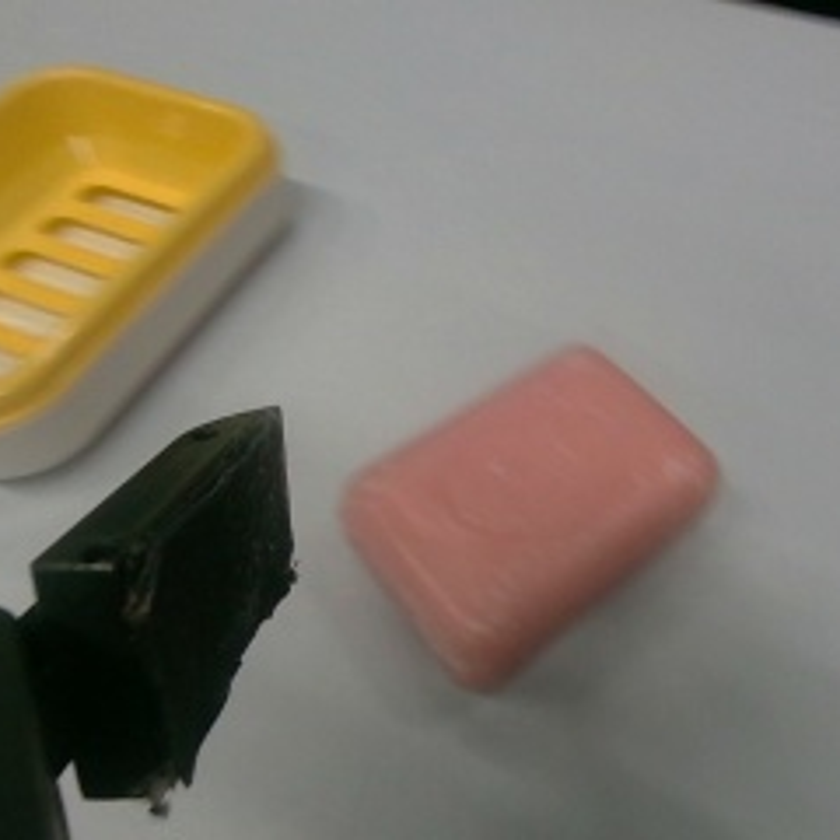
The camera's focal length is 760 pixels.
Q1. Grasp planning: width of the pink soap bar?
A1. About 2.1 inches

Q2. Checking: how far is the pink soap bar from my camera right now?
A2. About 6.5 inches

